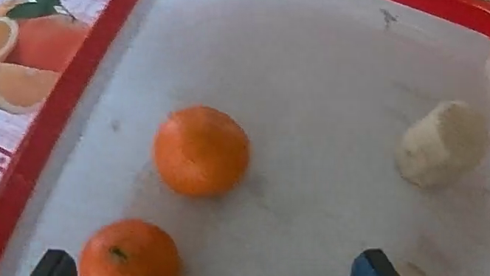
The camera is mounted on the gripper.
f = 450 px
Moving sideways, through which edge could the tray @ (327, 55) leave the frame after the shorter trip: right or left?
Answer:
Right
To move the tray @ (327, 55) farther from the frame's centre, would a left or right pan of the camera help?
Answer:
Left
